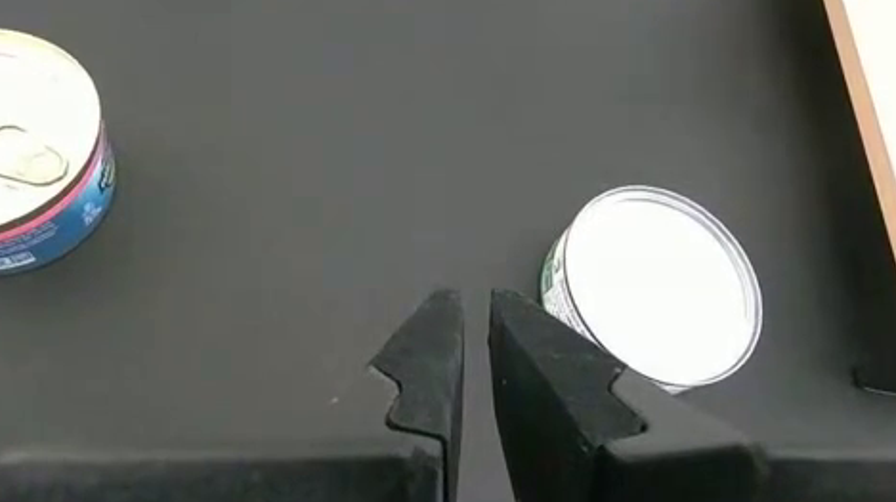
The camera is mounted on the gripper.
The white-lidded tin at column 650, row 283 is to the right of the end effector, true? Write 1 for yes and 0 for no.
1
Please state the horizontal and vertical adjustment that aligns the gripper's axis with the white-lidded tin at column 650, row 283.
Right by 8.3 centimetres, down by 6.1 centimetres.
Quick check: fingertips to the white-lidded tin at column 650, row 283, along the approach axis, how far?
About 12.7 centimetres.
